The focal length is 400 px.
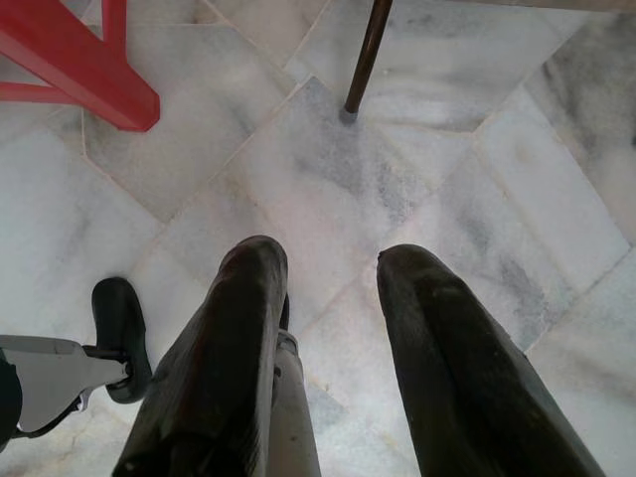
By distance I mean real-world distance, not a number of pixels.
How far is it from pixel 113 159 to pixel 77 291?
222 mm

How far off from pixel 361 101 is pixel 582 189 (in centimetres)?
39.4

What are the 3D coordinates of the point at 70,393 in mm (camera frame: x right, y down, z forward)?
(-244, 161, 402)

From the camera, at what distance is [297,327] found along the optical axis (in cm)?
65.2

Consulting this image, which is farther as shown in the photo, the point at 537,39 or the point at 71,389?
the point at 537,39

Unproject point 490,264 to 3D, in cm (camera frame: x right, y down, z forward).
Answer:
(29.0, 5.3, 65.5)

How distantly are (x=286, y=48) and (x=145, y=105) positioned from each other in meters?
0.240

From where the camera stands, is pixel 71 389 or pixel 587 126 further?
pixel 587 126

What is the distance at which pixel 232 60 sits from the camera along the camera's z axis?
2.134 feet

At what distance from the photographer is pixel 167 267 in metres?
0.650

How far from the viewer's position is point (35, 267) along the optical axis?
651mm

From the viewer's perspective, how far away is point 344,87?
0.651 meters

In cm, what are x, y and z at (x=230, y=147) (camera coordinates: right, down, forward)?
(-13.6, -13.8, 65.2)

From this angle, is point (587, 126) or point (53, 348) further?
point (587, 126)

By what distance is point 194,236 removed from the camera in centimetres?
65.1

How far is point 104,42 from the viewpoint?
0.524 meters

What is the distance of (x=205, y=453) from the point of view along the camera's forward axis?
0.078 meters

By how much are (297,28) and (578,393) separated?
756mm

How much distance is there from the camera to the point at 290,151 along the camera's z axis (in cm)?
65.2

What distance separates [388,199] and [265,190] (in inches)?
7.83

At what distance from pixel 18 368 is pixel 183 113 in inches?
17.42
